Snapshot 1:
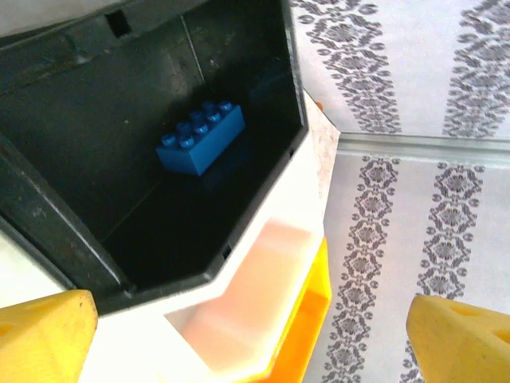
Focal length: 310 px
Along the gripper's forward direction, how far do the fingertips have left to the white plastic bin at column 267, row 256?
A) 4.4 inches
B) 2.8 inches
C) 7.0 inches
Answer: C)
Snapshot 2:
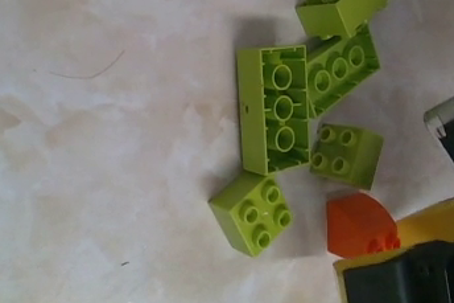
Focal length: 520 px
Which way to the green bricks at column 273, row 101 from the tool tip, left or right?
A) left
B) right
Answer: B)
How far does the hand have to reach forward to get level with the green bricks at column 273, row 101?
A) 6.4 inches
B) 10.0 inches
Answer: A)
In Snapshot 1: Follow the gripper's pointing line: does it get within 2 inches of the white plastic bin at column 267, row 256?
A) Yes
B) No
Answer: B)
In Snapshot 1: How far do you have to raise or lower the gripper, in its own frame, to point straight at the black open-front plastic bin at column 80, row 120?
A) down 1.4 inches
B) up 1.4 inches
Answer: B)
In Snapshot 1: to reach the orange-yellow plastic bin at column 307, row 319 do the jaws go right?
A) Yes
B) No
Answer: A)
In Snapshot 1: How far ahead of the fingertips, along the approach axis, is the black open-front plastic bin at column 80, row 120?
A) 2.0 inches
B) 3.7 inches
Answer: B)
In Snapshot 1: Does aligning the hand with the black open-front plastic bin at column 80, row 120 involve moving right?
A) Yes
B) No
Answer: B)
